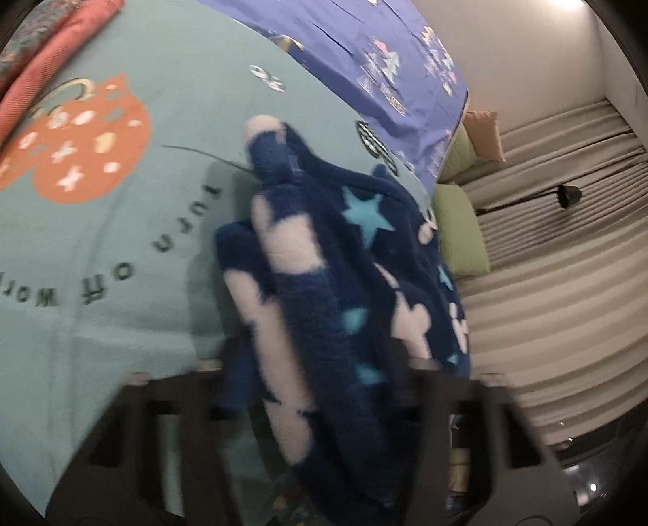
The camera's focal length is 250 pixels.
How far away from the viewer does the point at x=170, y=347 sit?
Measured from the camera, the point at x=170, y=347 is 9.4 centimetres away.
Tell me how far into the scene the point at x=141, y=435 sits, measured from the camera.
Seen from the camera, the point at x=141, y=435 lies at a depth of 4.2 centimetres.
Depth comparison between the point at x=491, y=347 and the point at x=138, y=129: which is farther?
Between the point at x=138, y=129 and the point at x=491, y=347, the one that lies farther from the camera is the point at x=491, y=347.
Guess how far the point at x=119, y=298 is from the lens.
The distance from the camera to the point at x=119, y=298 is 8.5 centimetres.
Tell me the distance between the point at x=110, y=248 and the point at x=170, y=347.
As the crow flies, the point at x=110, y=248 to the point at x=170, y=347 is 5.5 centimetres.
Which of the point at x=110, y=248 and the point at x=489, y=100 is the camera farther from?
Between the point at x=110, y=248 and the point at x=489, y=100, the greater distance from the camera belongs to the point at x=489, y=100.
